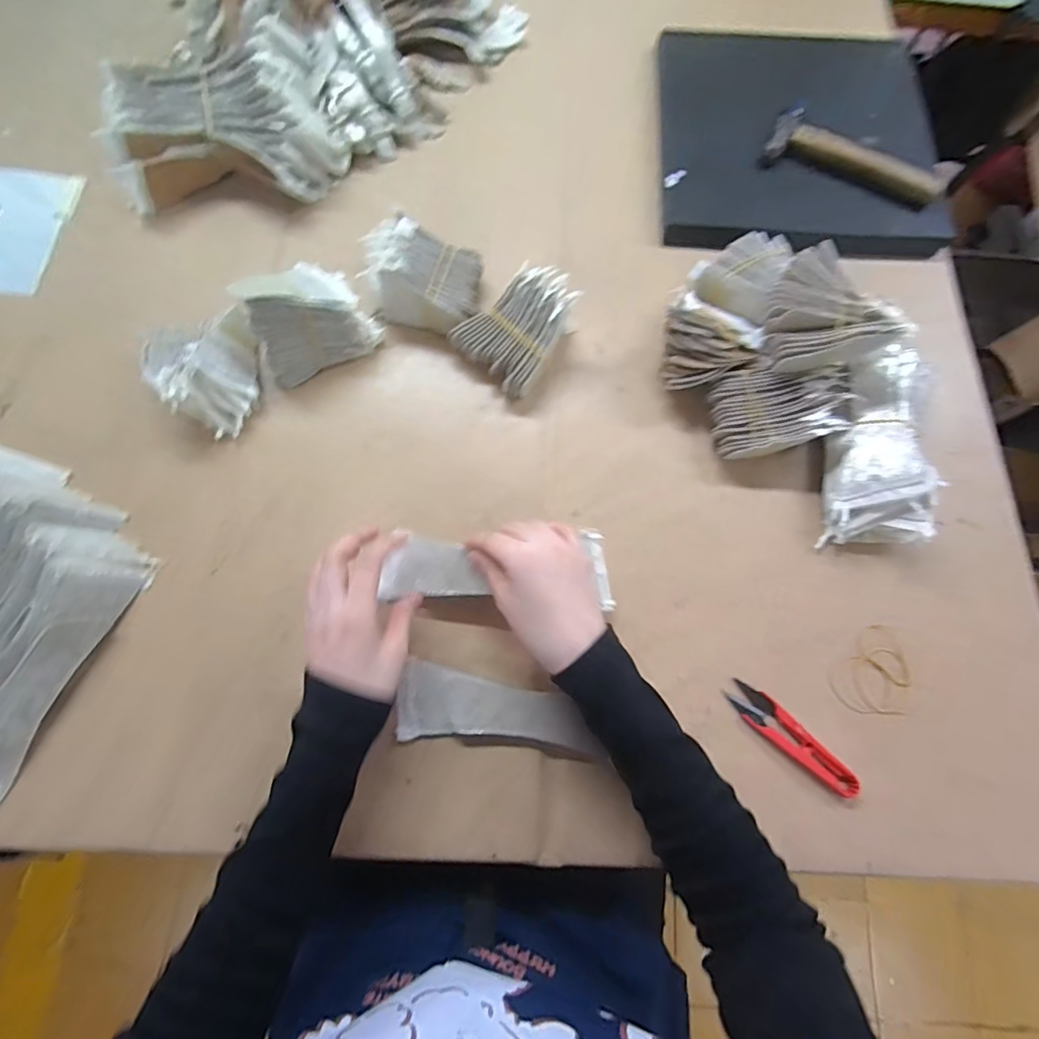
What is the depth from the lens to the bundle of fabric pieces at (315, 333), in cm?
47.1
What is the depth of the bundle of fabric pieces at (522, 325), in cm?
48.6
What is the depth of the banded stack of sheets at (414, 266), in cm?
49.8
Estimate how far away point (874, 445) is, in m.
0.43
